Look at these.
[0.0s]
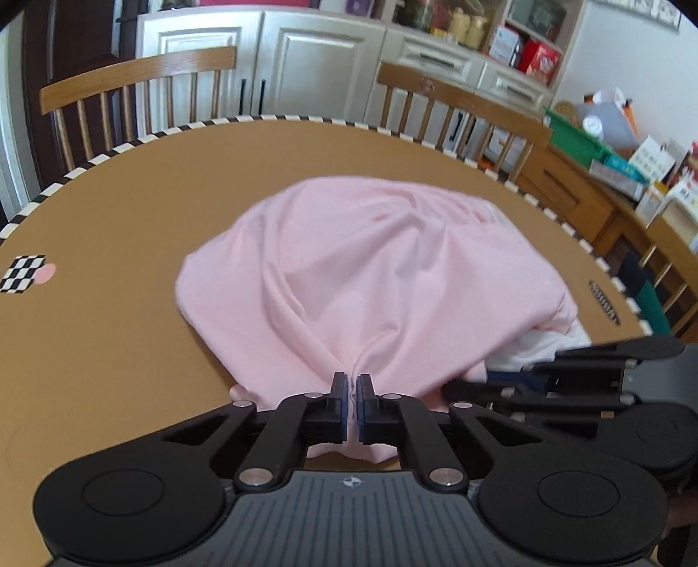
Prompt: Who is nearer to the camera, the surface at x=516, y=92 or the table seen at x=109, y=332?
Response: the table seen at x=109, y=332

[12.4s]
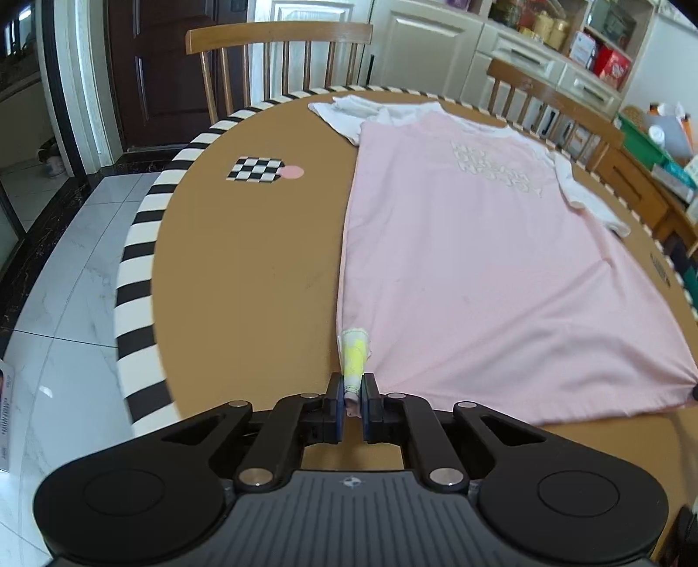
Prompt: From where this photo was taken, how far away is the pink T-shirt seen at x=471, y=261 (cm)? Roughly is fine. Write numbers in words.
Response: twenty-seven centimetres

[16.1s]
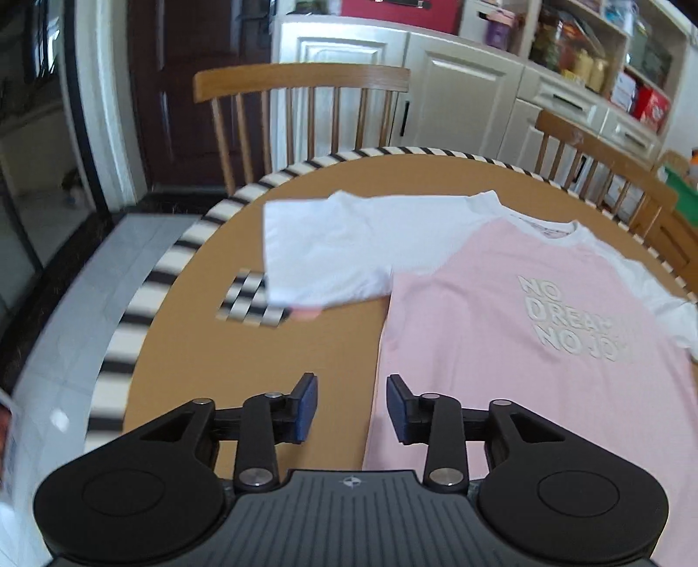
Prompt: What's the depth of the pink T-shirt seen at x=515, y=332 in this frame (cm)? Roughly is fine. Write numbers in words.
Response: twenty-seven centimetres

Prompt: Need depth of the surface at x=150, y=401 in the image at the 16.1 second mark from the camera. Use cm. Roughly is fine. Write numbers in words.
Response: nineteen centimetres

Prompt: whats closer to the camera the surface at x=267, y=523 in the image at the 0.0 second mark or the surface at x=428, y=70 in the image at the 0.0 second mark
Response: the surface at x=267, y=523 in the image at the 0.0 second mark

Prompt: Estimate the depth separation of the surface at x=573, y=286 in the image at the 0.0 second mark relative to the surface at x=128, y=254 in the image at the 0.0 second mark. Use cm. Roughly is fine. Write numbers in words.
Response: twelve centimetres

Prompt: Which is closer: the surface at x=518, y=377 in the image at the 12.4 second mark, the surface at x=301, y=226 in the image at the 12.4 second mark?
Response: the surface at x=518, y=377 in the image at the 12.4 second mark

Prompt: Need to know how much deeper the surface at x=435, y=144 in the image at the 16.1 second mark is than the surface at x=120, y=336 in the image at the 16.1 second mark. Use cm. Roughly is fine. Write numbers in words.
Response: eighty-six centimetres

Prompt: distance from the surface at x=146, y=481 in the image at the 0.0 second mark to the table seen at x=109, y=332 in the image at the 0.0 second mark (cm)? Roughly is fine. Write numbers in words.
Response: nineteen centimetres

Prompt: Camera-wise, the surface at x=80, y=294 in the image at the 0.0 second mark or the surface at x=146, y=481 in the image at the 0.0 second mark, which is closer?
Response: the surface at x=146, y=481 in the image at the 0.0 second mark

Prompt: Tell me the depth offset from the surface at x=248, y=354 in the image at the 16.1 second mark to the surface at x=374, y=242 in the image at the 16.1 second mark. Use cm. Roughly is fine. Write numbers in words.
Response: nine centimetres

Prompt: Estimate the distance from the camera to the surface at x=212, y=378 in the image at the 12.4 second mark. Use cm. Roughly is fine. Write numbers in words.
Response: nineteen centimetres

